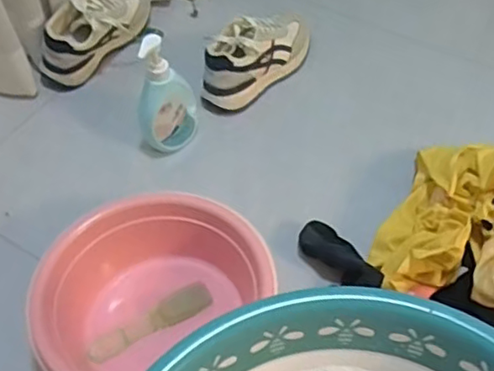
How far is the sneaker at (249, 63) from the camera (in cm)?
114.7
